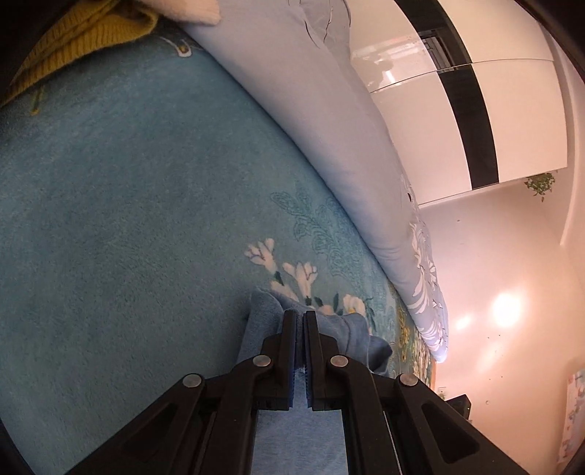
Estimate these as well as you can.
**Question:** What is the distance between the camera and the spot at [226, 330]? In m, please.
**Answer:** 0.136 metres

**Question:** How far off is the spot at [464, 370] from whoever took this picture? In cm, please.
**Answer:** 151.0 centimetres

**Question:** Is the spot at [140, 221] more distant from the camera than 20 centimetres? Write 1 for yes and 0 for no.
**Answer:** 0

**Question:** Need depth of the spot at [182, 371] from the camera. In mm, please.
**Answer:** 104 millimetres

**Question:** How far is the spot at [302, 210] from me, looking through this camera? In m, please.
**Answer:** 0.241 metres

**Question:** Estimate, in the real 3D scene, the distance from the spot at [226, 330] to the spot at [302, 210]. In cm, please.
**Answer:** 15.3 centimetres

